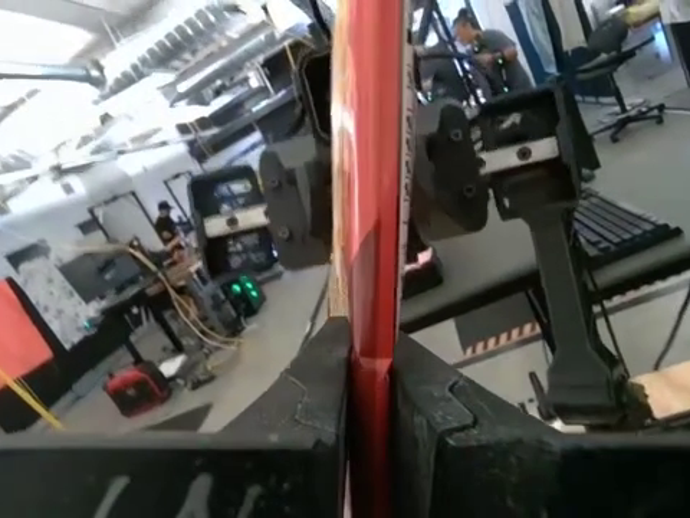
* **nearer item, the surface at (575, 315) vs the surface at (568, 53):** the surface at (575, 315)
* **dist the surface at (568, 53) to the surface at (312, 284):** 3.31 m
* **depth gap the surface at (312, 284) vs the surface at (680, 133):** 1.15 m
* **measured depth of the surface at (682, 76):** 4.83 m
